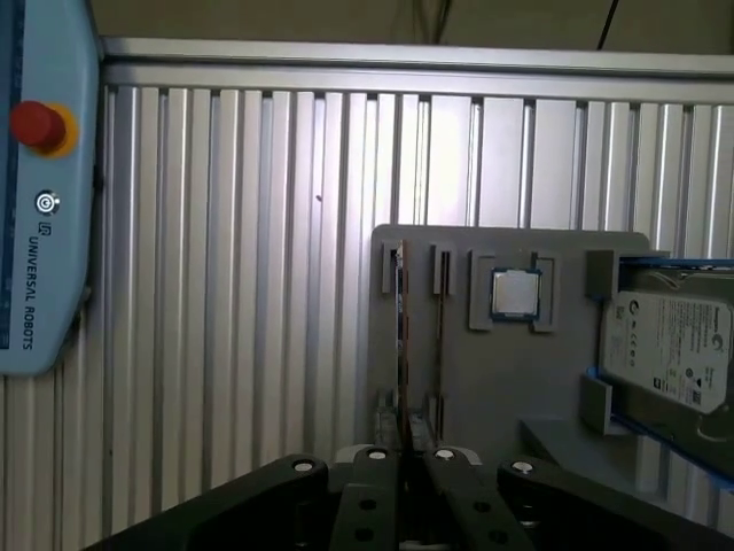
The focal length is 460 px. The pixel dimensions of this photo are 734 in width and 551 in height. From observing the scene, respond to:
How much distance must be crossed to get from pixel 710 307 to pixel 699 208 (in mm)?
152

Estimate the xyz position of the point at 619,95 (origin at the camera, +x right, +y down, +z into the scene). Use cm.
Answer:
(18.8, -13.8, 33.4)

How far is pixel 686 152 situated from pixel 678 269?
0.459 ft

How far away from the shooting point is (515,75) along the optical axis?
0.338 meters

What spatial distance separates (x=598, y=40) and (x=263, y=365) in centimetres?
38.2

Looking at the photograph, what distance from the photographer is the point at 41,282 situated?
310 mm

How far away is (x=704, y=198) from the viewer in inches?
13.30

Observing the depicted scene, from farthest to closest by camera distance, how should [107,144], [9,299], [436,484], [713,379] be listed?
[107,144], [9,299], [713,379], [436,484]

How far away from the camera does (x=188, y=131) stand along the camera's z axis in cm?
34.1

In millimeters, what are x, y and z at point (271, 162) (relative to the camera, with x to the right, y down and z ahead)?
(-73, -90, 343)

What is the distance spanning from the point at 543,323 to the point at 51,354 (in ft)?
1.148

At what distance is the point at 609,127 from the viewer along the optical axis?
33.7cm

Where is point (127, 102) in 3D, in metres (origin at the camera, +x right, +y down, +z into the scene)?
(-0.182, -0.135, 0.340)

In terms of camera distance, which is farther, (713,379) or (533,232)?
(533,232)

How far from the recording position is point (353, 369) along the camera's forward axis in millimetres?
346

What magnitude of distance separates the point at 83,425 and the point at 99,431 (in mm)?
15

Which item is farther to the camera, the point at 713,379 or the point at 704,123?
the point at 704,123

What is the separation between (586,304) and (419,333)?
126 mm

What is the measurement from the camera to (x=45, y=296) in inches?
12.21

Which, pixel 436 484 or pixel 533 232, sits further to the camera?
pixel 533 232

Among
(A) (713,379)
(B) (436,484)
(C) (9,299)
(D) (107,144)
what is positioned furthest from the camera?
(D) (107,144)

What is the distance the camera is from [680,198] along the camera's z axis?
13.37 inches

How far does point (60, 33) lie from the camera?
0.302m
